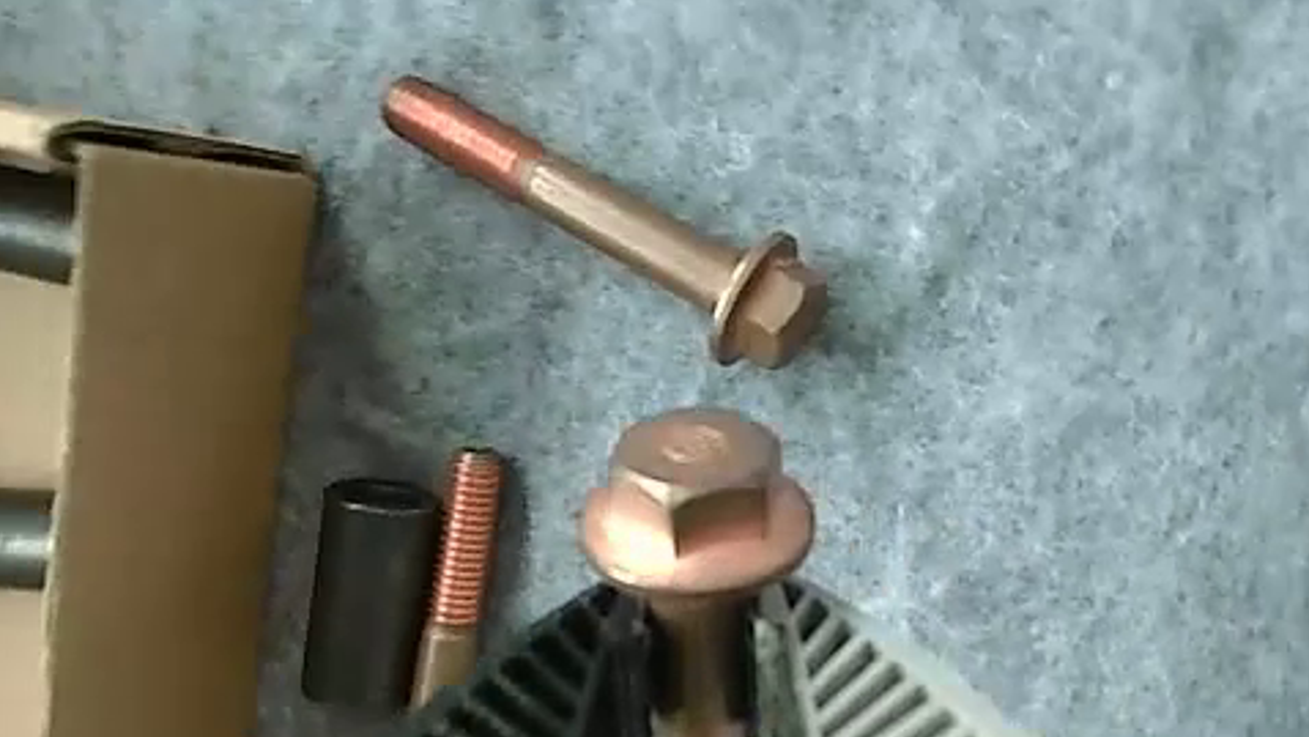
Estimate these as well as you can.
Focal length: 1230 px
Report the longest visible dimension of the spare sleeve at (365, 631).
About 3.7 cm
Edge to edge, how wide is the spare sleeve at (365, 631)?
About 1.8 cm
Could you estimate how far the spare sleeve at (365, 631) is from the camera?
About 19.4 cm
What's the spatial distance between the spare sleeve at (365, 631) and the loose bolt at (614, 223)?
About 7.5 cm
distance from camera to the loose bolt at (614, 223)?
About 18.0 cm
